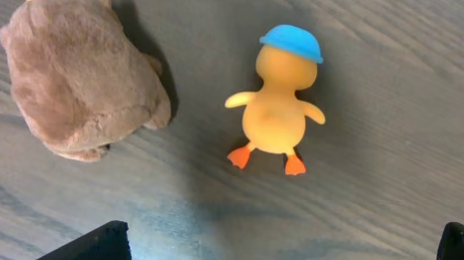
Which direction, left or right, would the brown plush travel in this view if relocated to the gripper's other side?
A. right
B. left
A. right
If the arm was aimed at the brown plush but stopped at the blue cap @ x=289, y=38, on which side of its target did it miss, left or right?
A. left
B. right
B. right
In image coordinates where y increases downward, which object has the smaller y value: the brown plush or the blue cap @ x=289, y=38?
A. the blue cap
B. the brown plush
A. the blue cap
